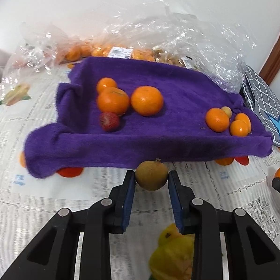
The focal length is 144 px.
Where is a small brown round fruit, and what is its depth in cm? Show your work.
Location: (151, 175)
Edge pixels: (149, 160), (154, 190)
Size in pixels = sqrt((154 - 149)^2 + (190 - 160)^2) = 30 px
Physical size: about 2.5 cm
Depth = focal length * physical size / size in pixels = 144 * 2.5 / 30 = 12.0 cm
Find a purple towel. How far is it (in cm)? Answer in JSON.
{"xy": [177, 88], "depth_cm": 27.7}
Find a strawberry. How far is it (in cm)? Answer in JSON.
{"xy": [109, 121], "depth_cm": 15.6}
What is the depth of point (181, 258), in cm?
9.3
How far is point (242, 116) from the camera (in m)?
0.228
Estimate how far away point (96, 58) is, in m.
0.232
